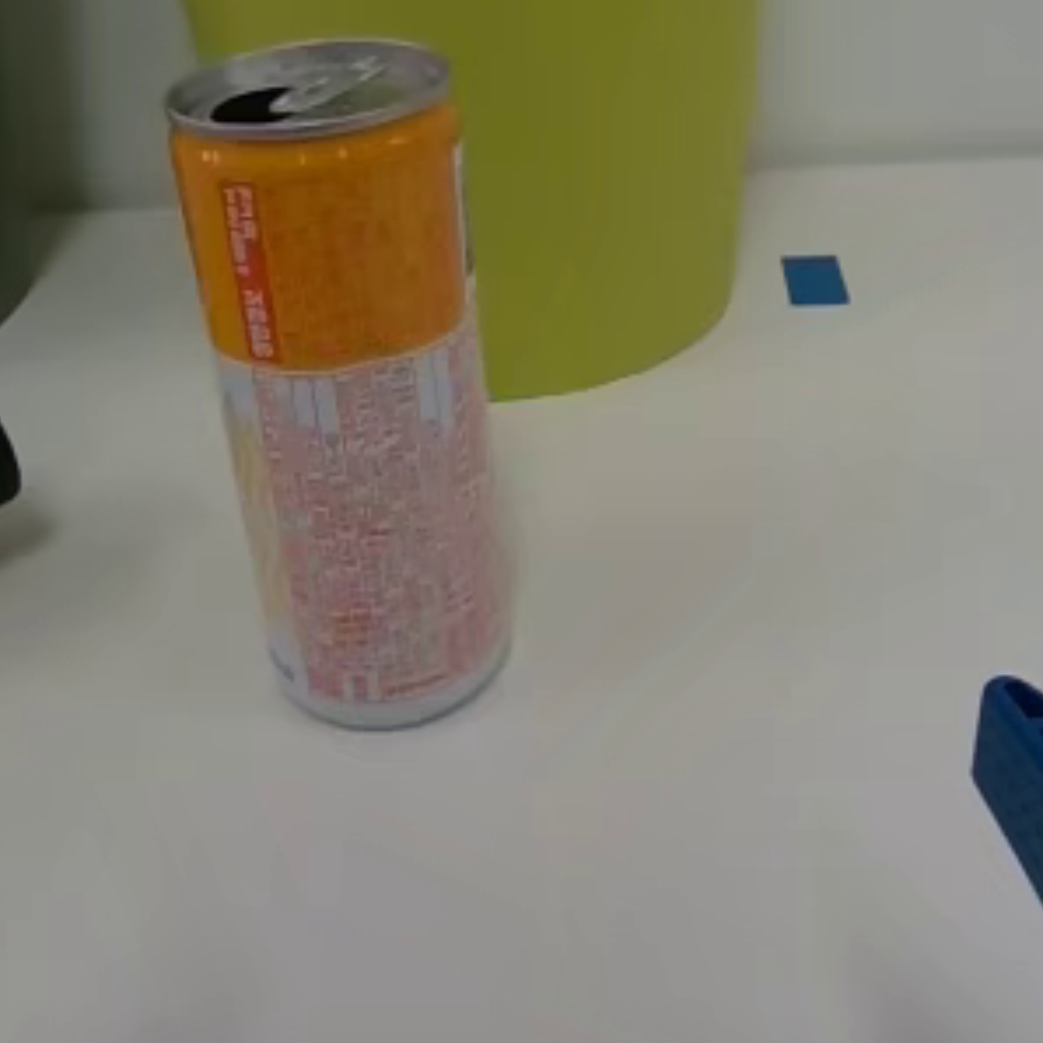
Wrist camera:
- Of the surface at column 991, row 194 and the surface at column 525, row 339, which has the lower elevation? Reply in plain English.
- The surface at column 991, row 194 is lower.
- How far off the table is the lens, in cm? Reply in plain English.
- It's 20.2 cm up.
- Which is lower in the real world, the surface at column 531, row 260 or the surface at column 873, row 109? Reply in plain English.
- The surface at column 873, row 109 is lower.
